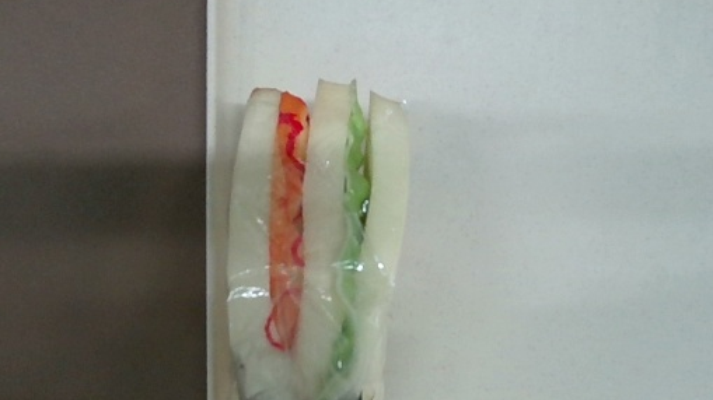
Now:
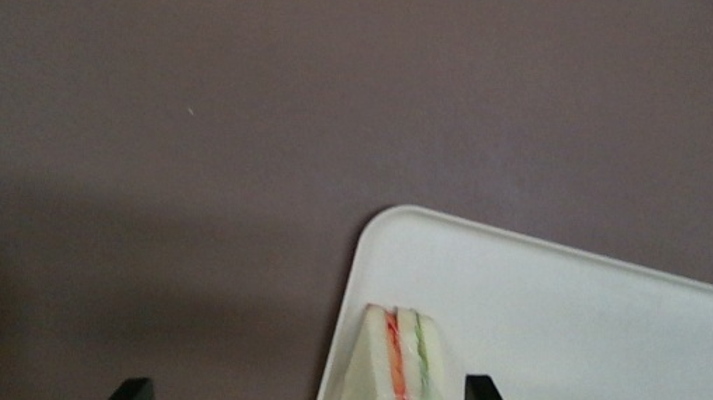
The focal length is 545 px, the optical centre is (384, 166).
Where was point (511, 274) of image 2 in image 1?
[490, 0]
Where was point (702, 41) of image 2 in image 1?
out of view
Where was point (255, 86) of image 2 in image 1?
out of view
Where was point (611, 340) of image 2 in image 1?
[679, 80]
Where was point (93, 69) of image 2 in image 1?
out of view
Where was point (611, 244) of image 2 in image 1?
out of view
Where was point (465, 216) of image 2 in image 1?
out of view
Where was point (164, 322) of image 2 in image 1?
out of view
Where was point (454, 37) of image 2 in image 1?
out of view
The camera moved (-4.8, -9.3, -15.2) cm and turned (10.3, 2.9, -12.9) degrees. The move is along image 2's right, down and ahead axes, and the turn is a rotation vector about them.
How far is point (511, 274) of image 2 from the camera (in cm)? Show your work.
Same point in image 1: (490, 0)
Lens distortion: small
Corrected for the turn = (490, 0) rotated by (-10.3, -2.9, 12.9) degrees = (481, 126)
Shift in y = 126 − 274 = -148 px
Pixels from centre = 126 − 166 = -40 px
Depth = (focal length × move down − pixels from centre × move ahead) ÷ shift = (545 × (-9.3) − (-40) × (-15.2)) ÷ (-148) = (-5068.5 − 608) ÷ (-148) = -5676.5 ÷ (-148) = 38.4 cm
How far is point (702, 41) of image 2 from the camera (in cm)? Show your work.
Same point in image 1: out of view, so can't triangulate
Estimated depth ≈ 41.8 cm
